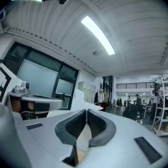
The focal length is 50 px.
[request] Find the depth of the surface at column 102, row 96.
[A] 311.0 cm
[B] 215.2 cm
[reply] A
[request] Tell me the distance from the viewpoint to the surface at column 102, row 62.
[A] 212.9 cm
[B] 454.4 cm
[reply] A
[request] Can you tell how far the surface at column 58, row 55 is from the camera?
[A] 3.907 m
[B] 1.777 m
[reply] B
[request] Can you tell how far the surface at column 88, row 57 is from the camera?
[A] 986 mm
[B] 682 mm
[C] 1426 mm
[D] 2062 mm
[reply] D
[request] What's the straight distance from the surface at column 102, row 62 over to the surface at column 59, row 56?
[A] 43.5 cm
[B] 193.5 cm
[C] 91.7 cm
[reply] B
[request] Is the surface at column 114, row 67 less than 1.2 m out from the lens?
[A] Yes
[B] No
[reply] B
